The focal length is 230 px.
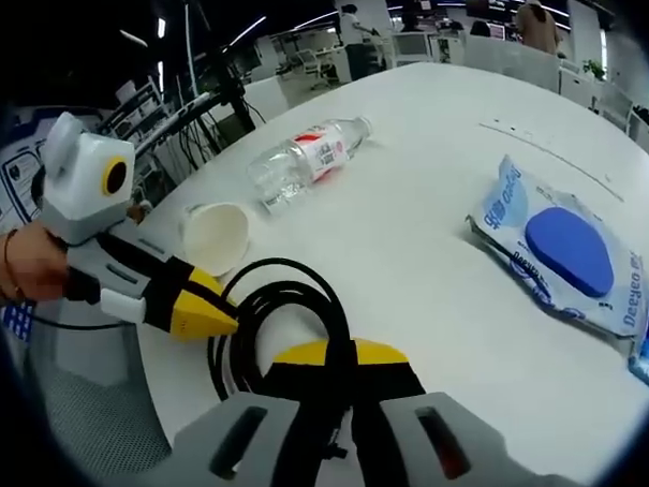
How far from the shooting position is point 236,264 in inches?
8.70

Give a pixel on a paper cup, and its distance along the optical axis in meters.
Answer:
[216, 233], 0.195 meters

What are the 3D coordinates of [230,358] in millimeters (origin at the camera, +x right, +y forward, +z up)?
(-71, 143, -86)

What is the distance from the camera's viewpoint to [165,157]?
1320 millimetres

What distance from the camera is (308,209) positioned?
239 millimetres

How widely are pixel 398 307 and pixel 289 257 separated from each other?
0.106 m

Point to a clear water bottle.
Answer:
(308, 158)

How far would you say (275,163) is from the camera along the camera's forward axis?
0.761 ft

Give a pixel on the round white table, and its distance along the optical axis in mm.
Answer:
[421,204], 198 mm

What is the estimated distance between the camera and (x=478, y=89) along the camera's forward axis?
1.206 ft

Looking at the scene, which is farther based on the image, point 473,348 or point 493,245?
point 493,245

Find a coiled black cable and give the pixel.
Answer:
(285, 321)

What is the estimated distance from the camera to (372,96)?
44.2cm

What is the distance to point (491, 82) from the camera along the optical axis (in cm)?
40.7

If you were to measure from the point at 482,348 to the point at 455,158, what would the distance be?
215 mm

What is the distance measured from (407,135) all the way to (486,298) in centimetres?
25.0

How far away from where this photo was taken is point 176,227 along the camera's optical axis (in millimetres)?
318

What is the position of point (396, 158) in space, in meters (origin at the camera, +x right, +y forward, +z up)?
(0.087, 0.254, 0.105)

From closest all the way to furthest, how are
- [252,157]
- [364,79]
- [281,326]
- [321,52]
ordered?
[281,326], [252,157], [364,79], [321,52]

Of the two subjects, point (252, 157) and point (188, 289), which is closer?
point (188, 289)

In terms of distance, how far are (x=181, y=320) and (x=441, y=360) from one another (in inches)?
6.44
